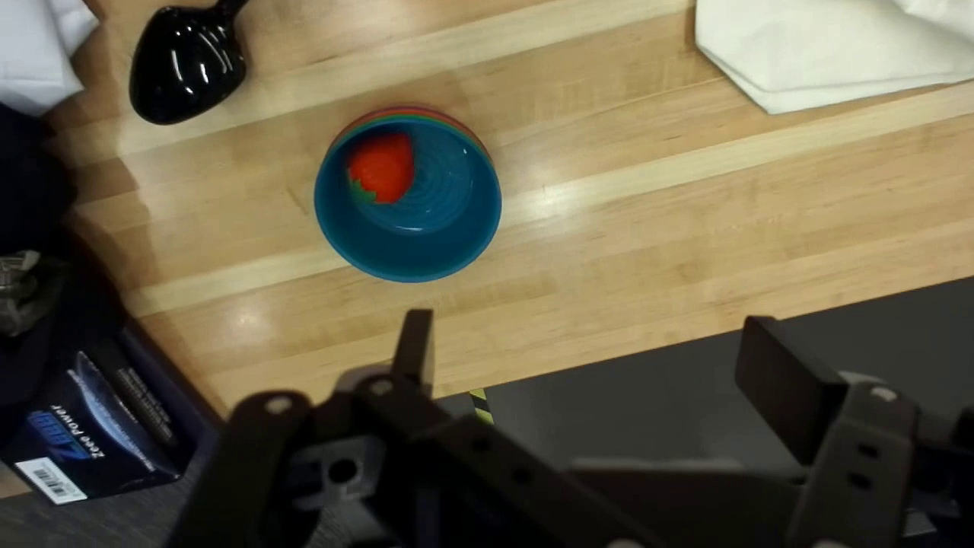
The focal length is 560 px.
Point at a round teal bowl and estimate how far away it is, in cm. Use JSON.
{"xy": [411, 255], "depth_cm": 41.9}
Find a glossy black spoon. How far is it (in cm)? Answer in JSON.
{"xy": [186, 64], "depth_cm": 33.4}
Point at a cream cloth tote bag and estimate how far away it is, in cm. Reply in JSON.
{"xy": [829, 53], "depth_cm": 39.4}
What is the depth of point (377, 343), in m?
0.504
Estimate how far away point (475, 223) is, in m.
0.406
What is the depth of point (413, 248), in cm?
42.5
